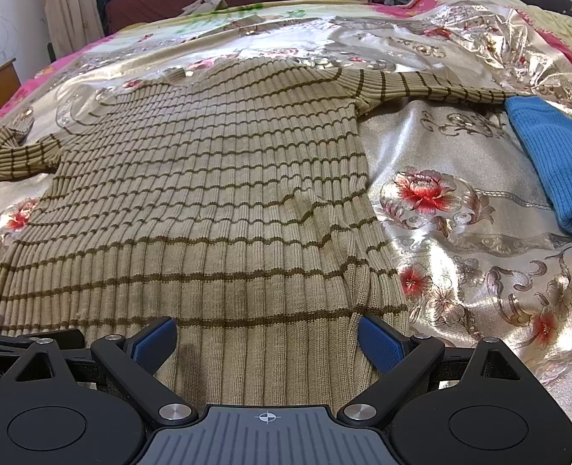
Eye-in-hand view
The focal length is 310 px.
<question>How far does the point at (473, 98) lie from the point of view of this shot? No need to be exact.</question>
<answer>34 cm</answer>
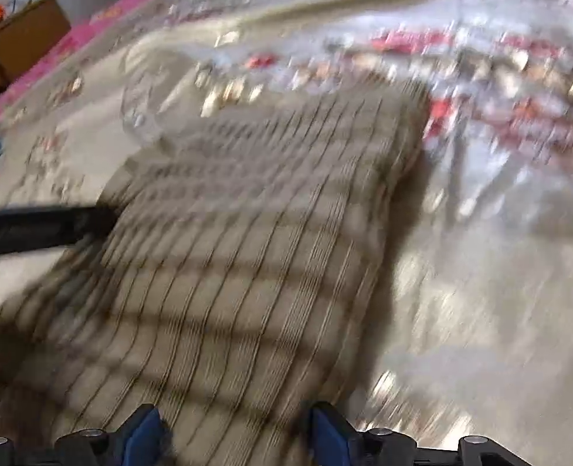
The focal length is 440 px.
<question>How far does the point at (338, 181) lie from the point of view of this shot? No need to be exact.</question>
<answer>21 cm</answer>
